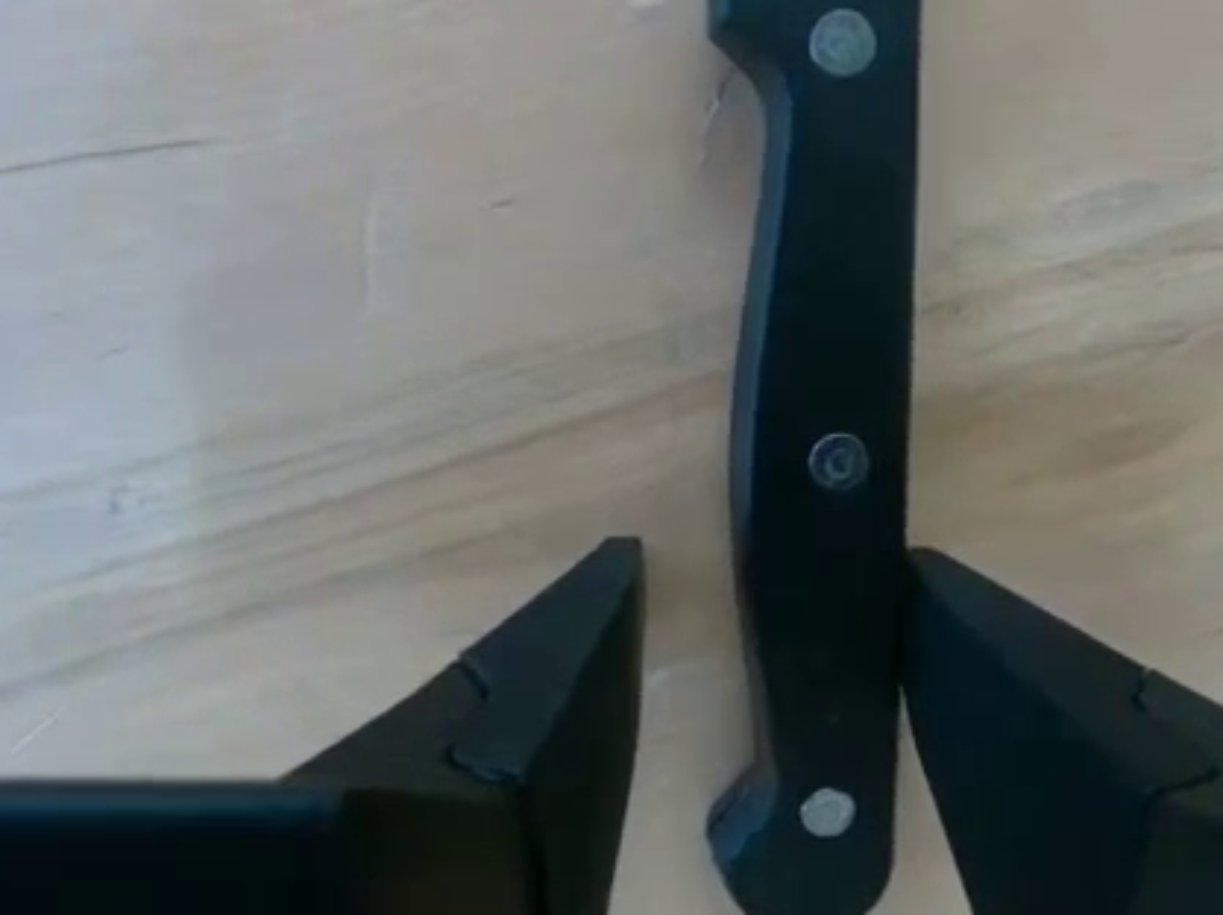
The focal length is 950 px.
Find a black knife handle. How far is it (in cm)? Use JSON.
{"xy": [816, 13], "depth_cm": 8.1}
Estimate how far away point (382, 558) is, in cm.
10.2
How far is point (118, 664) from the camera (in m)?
0.103
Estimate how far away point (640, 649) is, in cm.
10.5
